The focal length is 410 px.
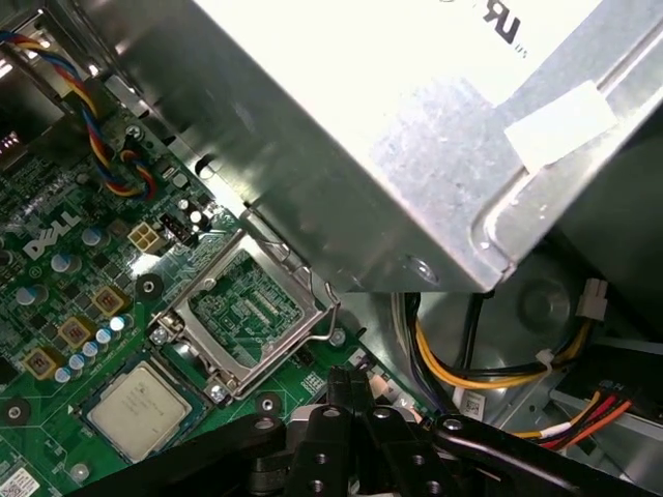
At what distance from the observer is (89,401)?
0.173m

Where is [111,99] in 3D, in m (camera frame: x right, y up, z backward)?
(-0.099, 0.071, -0.185)

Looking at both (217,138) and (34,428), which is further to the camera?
(34,428)

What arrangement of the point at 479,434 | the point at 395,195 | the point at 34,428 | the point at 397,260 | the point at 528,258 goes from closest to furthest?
1. the point at 395,195
2. the point at 397,260
3. the point at 479,434
4. the point at 34,428
5. the point at 528,258

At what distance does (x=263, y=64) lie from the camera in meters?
0.052

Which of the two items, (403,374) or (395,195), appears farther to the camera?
(403,374)

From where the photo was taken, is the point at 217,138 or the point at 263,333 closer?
the point at 217,138

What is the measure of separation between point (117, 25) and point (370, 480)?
0.131 meters

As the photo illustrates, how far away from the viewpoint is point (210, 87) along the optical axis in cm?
8.0

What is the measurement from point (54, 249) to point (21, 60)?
77 millimetres

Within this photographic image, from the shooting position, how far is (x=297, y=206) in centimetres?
10.7

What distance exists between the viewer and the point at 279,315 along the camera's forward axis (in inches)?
7.45

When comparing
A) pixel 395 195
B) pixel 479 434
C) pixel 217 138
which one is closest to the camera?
pixel 395 195

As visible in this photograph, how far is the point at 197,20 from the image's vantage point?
56mm

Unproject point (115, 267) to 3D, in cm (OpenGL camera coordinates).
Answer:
(-9.6, -0.5, -18.2)

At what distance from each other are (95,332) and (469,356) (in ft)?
0.571

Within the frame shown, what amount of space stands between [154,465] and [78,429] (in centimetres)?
12.0

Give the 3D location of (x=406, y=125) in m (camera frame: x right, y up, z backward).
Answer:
(0.010, 0.017, -0.053)

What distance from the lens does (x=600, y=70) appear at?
0.185ft

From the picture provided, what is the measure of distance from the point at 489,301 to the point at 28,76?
227 millimetres

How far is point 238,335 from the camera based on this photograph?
186 mm

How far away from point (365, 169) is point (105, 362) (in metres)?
0.172

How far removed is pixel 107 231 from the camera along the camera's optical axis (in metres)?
0.183
